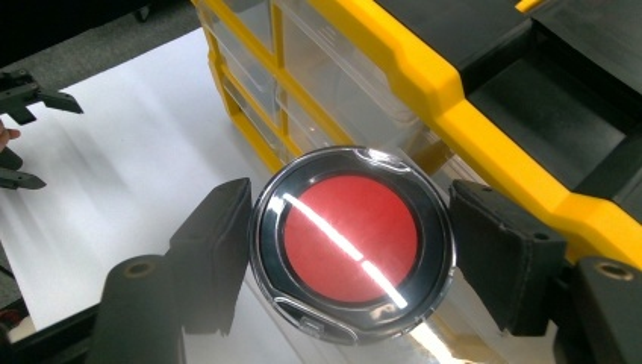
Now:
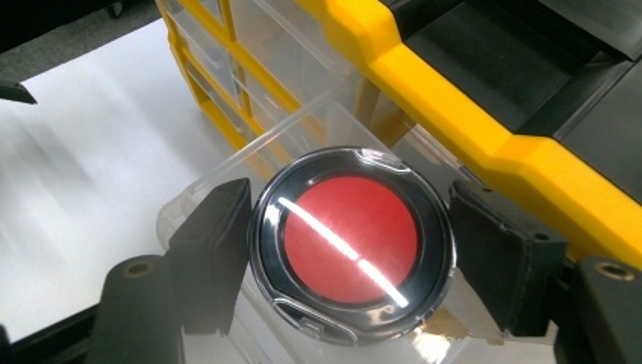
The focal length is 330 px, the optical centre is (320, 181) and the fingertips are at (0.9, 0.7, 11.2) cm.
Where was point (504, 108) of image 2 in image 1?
[561, 165]
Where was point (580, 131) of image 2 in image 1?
[639, 195]
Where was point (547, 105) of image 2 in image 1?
[603, 164]
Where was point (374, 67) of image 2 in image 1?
[439, 121]
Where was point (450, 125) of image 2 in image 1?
[511, 180]
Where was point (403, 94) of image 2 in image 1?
[465, 148]
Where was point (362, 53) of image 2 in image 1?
[429, 108]
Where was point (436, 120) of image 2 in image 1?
[495, 172]
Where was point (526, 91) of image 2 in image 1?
[582, 149]
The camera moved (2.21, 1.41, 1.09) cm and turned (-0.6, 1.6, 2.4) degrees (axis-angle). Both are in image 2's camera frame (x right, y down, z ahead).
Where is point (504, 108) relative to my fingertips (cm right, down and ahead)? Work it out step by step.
In image 1: (561, 165)
Lens distortion: small
Without the rotation = (561, 165) rotated by (0.6, -1.6, -2.4) degrees = (546, 152)
Shift in y = 152 − 108 = 44 px
Pixels from centre = 152 − 181 = -29 px
Depth = (focal length × move down − pixels from centre × move ahead) ÷ shift = (330 × 1.41 − (-29) × 1.09) ÷ 44 = (465.3 − (-31.61)) ÷ 44 = 496.91 ÷ 44 = 11.3 cm
Right of the camera = (x − centre x) × depth ÷ focal length = (504 − 320) × 11.3 ÷ 330 = 6.3 cm
Down from the camera = (y − centre y) × depth ÷ focal length = (108 − 181) × 11.3 ÷ 330 = -2.5 cm
From the fingertips = (right, down, depth) − fingertips = (6.3, -2.5, 11.3) − (0.9, 0.7, 11.2) = (5.4, -3.2, 0.1) cm
Between the fingers? no
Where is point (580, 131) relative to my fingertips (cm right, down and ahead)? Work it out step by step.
In image 1: (639, 195)
Lens distortion: small
Without the rotation = (639, 195) rotated by (0.6, -1.6, -2.4) degrees = (622, 178)
Shift in y = 178 − 131 = 47 px
Pixels from centre = 178 − 181 = -3 px
Depth = (focal length × move down − pixels from centre × move ahead) ÷ shift = (330 × 1.41 − (-3) × 1.09) ÷ 47 = (465.3 − (-3.27)) ÷ 47 = 468.57 ÷ 47 = 10.0 cm
Right of the camera = (x − centre x) × depth ÷ focal length = (580 − 320) × 10.0 ÷ 330 = 7.9 cm
Down from the camera = (y − centre y) × depth ÷ focal length = (131 − 181) × 10.0 ÷ 330 = -1.5 cm
From the fingertips = (right, down, depth) − fingertips = (7.9, -1.5, 10.0) − (0.9, 0.7, 11.2) = (7.0, -2.2, -1.2) cm
Between the fingers? no
